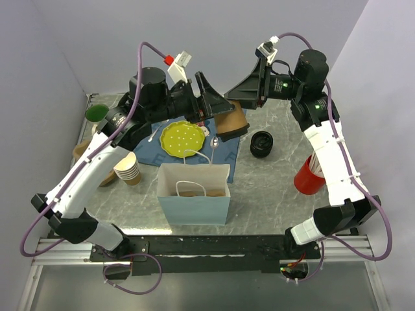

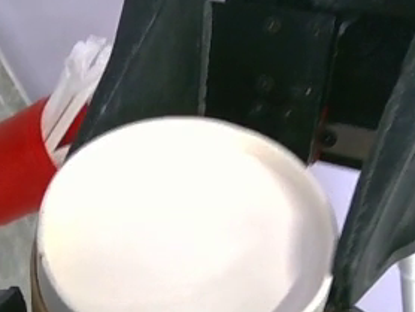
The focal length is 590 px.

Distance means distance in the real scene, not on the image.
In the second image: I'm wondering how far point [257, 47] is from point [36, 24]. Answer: ~644 mm
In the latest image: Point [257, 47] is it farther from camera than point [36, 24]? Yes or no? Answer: no
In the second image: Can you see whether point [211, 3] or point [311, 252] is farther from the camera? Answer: point [211, 3]
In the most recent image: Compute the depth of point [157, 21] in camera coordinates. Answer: ~160 mm
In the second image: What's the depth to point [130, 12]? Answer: ~162 mm
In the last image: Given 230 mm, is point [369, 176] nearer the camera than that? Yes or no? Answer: yes
